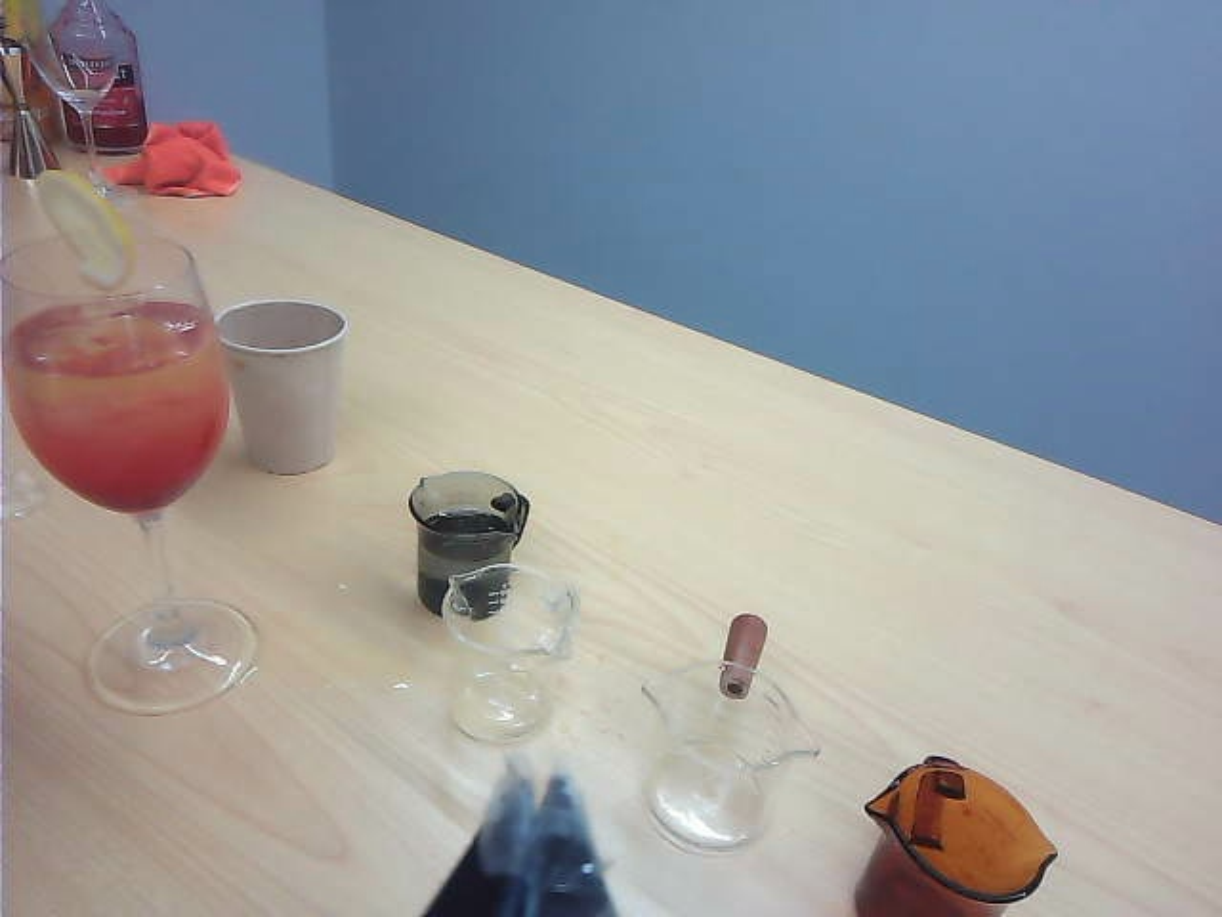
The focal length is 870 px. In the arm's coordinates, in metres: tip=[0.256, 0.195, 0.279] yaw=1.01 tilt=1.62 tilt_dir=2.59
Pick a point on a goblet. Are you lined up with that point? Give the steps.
Goblet: at (117, 413)
Spot straight below the gripper: below the picture
Offset right in the picture: about -0.169 m
Offset up in the picture: about 0.216 m
Picture right, in the arm's axes = (cos(yaw), sin(yaw)) = (cos(1.01), sin(1.01)) = (0.532, 0.847)
Picture up, in the arm's axes = (-sin(yaw), cos(yaw)) = (-0.847, 0.532)
Move = offset right * picture right + offset up * picture up = -0.169 * (0.532, 0.847) + 0.216 * (-0.847, 0.532) = (-0.273, -0.028) m
New position = tip + move = (0.256, 0.195) + (-0.273, -0.028) = (-0.017, 0.167) m
Length of the move = sqrt((-0.273)^2 + (-0.028)^2) = 0.274 m
Lined up (within 0.02 m)? 0.274 >= 0.02, so no
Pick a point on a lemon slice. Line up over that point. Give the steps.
Lemon slice: at (84, 226)
Spot straight below the gripper: below the picture
Offset right in the picture: about -0.200 m
Offset up in the picture: about 0.265 m
Picture right, in the arm's axes = (cos(yaw), sin(yaw)) = (cos(1.01), sin(1.01)) = (0.532, 0.847)
Picture up, in the arm's axes = (-sin(yaw), cos(yaw)) = (-0.847, 0.532)
Move = offset right * picture right + offset up * picture up = -0.200 * (0.532, 0.847) + 0.265 * (-0.847, 0.532) = (-0.331, -0.028) m
New position = tip + move = (0.256, 0.195) + (-0.331, -0.028) = (-0.075, 0.167) m
Length of the move = sqrt((-0.331)^2 + (-0.028)^2) = 0.332 m
Lined up already (within 0.02 m)? 0.332 >= 0.02, so no
